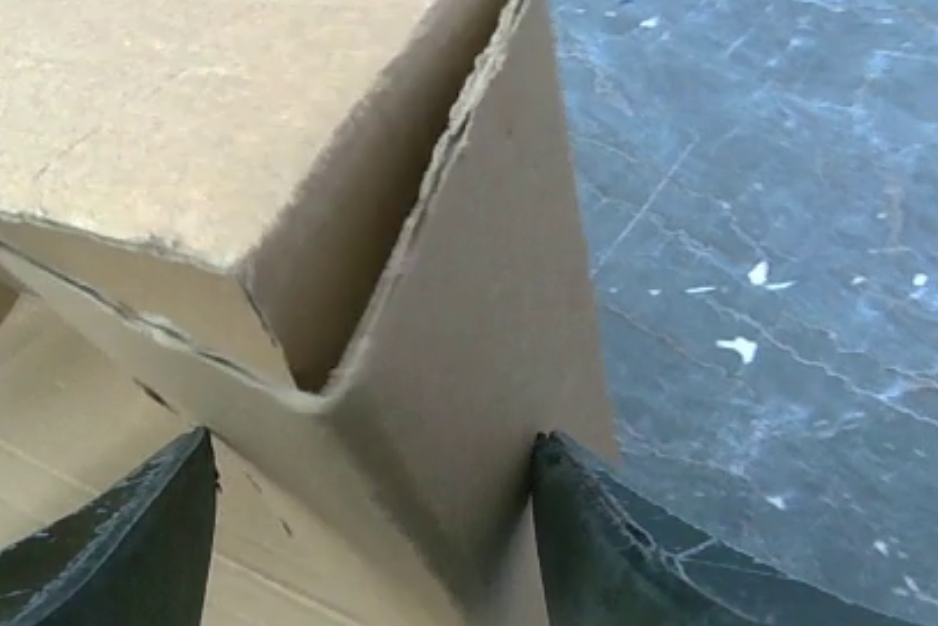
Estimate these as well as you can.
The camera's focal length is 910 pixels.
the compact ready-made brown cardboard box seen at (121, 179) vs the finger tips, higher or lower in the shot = higher
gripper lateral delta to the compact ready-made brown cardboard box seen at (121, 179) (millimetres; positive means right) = -26
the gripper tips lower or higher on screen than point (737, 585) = higher
